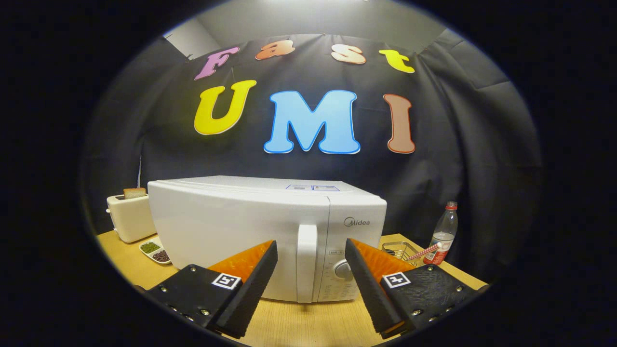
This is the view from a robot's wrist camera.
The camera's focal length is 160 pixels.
Of point (332, 106) and the round knob @ (343, 270), the camera is closer to the round knob @ (343, 270).
Of point (239, 221) and point (346, 138), the camera is closer to point (239, 221).
Of point (399, 127) and the white microwave @ (241, 226), the camera is closer to the white microwave @ (241, 226).
Of point (432, 208) and point (237, 200), the camera is closer to point (237, 200).
The round knob @ (343, 270) and the white microwave @ (241, 226) sit about 15 cm from each other.
Judging by eye, point (342, 77) is 54 cm from the camera.
The distance of point (239, 221) from point (332, 106) is about 54 cm.
The Euclidean distance from point (399, 127) to point (346, 138) measures 25 cm.
